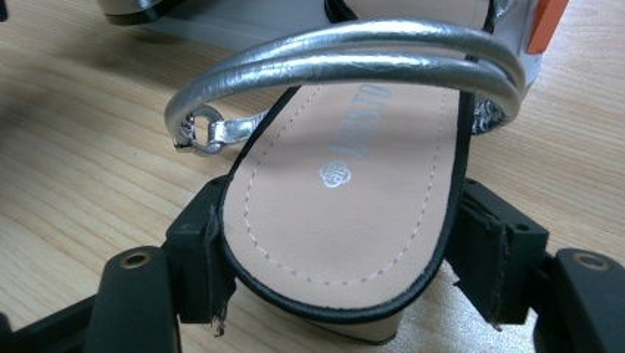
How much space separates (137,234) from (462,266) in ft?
0.39

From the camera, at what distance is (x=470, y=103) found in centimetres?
7.3

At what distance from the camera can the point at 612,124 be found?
0.14 meters

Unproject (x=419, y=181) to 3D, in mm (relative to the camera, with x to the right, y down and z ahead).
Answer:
(21, 1, 64)

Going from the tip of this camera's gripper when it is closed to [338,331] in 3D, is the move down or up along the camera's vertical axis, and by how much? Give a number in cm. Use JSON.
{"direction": "down", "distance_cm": 4.3}

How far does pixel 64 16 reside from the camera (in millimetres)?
221

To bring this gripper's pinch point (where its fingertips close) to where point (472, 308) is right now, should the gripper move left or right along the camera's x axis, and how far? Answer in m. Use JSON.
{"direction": "right", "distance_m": 0.044}

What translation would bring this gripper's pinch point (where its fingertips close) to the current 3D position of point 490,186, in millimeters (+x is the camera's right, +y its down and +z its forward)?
(61, -3, 13)

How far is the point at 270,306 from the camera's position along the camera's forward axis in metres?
0.11

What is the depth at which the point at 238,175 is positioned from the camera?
70 millimetres

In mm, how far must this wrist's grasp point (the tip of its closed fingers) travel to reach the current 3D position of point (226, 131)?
46

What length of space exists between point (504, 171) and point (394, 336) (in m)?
0.08

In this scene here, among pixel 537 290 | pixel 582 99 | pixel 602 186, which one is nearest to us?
pixel 537 290

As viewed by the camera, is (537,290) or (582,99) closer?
(537,290)

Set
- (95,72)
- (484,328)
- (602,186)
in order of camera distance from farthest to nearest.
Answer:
(95,72)
(602,186)
(484,328)

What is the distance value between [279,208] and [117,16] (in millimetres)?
164

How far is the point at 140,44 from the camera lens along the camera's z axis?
195 mm

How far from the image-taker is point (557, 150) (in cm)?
13.1

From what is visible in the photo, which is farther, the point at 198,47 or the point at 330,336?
the point at 198,47

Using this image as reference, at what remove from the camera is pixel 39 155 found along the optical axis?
15.6cm

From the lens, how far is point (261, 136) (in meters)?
0.08

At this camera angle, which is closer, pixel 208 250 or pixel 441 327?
pixel 208 250

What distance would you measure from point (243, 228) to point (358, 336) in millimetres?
51

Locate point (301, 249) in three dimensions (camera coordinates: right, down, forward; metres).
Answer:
(-0.002, 0.014, 0.059)

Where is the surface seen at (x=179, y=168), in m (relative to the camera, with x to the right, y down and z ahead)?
(-0.060, -0.003, 0.144)

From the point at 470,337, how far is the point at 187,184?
0.395 feet

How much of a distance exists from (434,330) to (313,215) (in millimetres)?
69
